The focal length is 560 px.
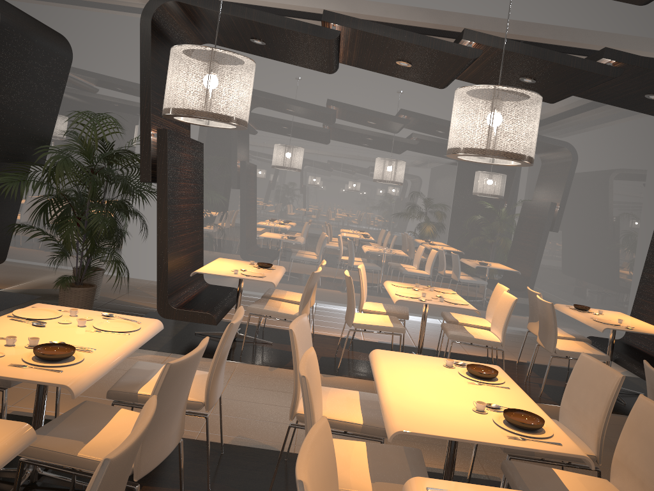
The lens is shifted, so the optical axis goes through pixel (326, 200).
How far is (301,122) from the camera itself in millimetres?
7977

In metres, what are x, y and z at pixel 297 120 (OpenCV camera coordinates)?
(-0.42, -1.14, 7.98)

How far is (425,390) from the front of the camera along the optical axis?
105 inches

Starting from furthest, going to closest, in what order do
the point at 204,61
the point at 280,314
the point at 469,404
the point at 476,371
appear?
the point at 280,314 > the point at 204,61 > the point at 476,371 > the point at 469,404

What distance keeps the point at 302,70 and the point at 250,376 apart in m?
4.66

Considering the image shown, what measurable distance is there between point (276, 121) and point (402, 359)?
5357 mm

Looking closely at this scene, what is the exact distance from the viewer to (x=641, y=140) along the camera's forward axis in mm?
7944

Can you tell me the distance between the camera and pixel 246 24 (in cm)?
518

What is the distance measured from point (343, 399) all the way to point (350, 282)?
2.06 m

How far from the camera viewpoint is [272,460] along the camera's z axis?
10.8 ft

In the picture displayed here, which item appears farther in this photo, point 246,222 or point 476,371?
point 246,222

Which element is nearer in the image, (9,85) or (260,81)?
(9,85)

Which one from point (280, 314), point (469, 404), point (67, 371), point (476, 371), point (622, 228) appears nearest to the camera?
point (67, 371)

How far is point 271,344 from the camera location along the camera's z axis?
18.8 feet

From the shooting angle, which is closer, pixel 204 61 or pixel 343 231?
pixel 204 61

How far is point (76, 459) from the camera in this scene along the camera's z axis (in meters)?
2.16

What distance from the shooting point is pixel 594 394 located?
3017 millimetres

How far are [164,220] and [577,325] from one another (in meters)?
6.01

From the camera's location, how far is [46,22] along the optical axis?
8.00 m

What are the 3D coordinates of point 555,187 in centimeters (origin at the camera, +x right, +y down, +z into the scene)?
(322, -19, 796)

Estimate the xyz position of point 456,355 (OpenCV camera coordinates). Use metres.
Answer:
(1.44, 1.72, 6.28)

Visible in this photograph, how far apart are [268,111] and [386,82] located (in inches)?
67.7

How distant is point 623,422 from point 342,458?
11.5 ft
